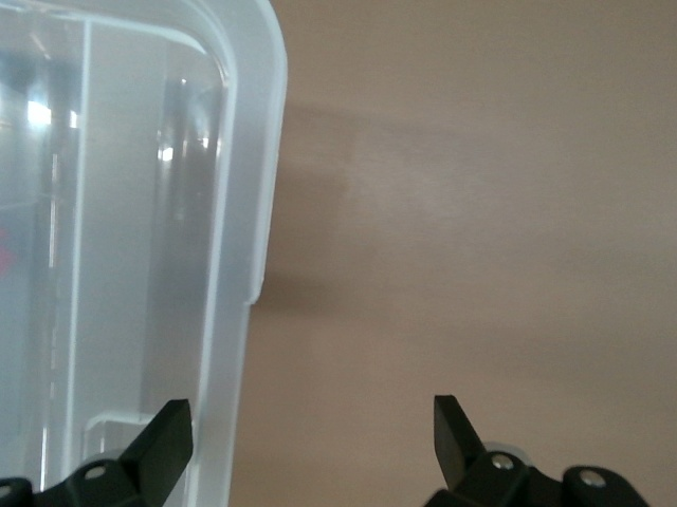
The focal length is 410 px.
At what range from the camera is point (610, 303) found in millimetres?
333

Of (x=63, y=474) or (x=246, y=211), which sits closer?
(x=246, y=211)

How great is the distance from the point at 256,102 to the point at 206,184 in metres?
0.139

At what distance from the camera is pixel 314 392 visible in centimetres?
33.2

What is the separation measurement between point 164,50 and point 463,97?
0.208m

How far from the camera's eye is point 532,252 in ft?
1.060

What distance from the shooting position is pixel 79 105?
268 mm

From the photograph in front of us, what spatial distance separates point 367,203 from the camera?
0.311 m

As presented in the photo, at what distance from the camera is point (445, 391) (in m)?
0.337

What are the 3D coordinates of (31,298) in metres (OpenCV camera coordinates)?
(-0.227, 0.032, 0.297)

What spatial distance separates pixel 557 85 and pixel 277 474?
0.382m

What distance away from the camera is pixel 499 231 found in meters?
0.319

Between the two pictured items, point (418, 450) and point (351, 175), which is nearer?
point (351, 175)

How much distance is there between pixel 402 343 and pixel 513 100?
0.672 feet

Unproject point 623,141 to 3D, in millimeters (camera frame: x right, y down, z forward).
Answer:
(218, -88, 313)

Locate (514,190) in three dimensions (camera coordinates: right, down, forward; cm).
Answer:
(13.4, -5.0, 31.5)

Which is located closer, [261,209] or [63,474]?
[261,209]

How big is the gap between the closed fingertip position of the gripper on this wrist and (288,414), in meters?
0.187

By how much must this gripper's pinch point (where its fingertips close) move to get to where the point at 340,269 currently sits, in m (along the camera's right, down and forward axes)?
(0.010, -0.048, 0.154)

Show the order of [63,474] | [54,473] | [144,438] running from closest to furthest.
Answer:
1. [144,438]
2. [63,474]
3. [54,473]

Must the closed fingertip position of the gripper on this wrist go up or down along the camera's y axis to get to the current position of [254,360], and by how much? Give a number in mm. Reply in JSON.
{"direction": "down", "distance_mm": 24}

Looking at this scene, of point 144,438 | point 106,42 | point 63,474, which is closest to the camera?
point 144,438

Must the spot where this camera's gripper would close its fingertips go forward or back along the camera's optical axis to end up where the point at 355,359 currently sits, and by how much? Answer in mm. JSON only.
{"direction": "forward", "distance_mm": 166}

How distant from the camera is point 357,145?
30.4 cm

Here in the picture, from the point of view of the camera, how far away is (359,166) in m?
0.306

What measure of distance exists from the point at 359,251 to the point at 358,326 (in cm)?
6.0

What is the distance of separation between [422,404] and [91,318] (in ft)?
0.863
